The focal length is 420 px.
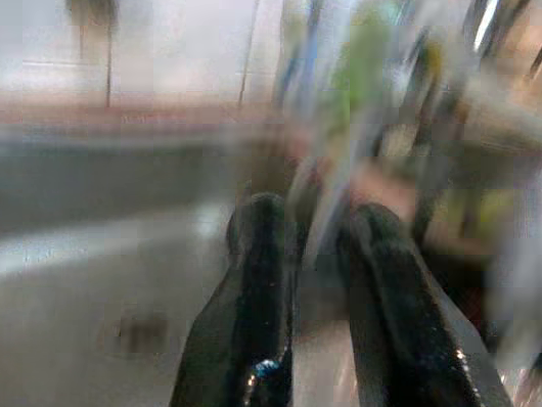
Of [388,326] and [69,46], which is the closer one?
[388,326]

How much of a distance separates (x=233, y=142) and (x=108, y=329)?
25.7cm

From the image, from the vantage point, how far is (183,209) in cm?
54.3

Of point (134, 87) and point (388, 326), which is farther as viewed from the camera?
point (134, 87)

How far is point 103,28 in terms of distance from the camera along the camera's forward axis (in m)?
0.46

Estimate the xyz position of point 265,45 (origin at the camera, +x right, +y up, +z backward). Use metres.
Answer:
(-0.008, 0.226, -0.584)

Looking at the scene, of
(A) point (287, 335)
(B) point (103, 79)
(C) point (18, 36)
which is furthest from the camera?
(B) point (103, 79)

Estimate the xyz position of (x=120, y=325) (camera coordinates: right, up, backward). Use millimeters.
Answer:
(-149, -121, -410)

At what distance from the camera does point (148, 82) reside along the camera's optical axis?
0.52 m

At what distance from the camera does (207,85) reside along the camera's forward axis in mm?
562

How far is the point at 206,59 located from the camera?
1.794 ft

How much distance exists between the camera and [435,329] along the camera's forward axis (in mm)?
62

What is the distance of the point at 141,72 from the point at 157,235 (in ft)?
0.66

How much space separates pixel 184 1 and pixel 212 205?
0.25 meters

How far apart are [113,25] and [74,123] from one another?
129 mm

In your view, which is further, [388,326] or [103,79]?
[103,79]

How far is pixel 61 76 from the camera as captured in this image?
0.46m

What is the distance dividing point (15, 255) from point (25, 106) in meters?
0.15

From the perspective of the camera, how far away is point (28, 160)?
41.2 centimetres

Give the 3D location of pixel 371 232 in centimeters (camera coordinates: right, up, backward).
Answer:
(2.1, -0.6, -8.4)

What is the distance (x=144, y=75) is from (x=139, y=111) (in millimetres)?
88

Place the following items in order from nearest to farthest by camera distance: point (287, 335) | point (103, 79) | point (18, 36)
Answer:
point (287, 335) < point (18, 36) < point (103, 79)

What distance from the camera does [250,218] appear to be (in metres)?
0.09
